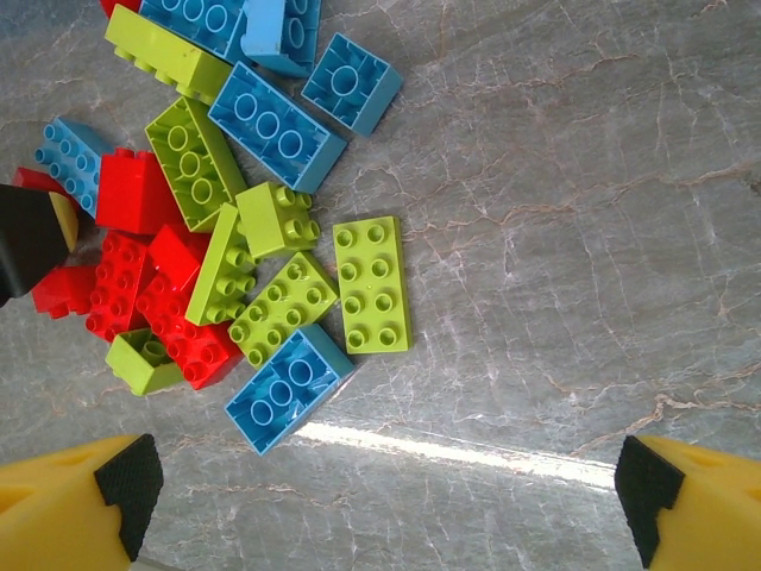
Operator: Quick check: is the blue brick at (288, 386) more than 20mm wide?
Robot: yep
Operator: is a 22mm opening between the fingers wide enough for the flat lime plate at (371, 284)?
Robot: nope
Operator: To land on the flat lime plate at (371, 284), should the blue brick at (288, 386) move up or down on screen?
Robot: up
